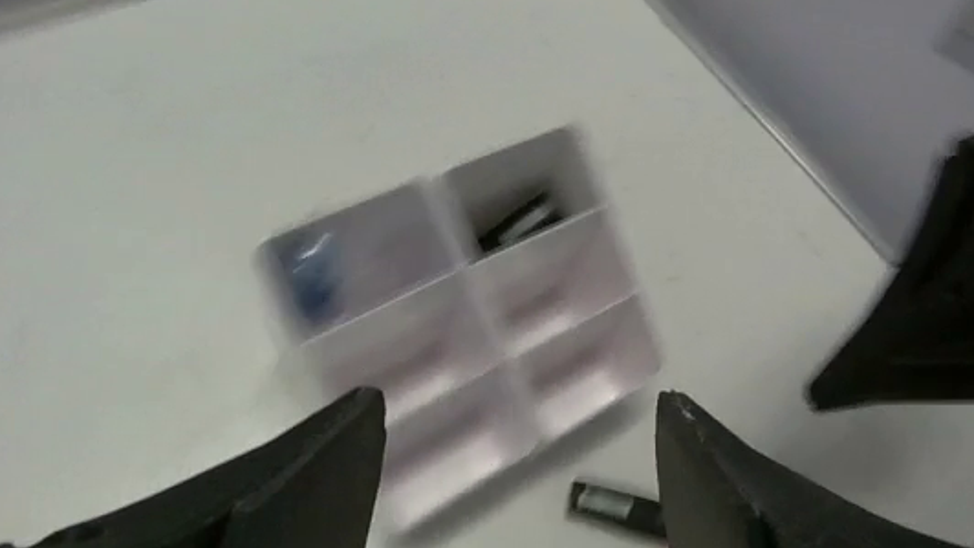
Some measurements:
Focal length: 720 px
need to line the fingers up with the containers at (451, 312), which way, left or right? Left
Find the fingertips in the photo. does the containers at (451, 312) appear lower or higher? Higher
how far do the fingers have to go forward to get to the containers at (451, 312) 0.179 meters
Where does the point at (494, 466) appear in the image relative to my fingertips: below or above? Below
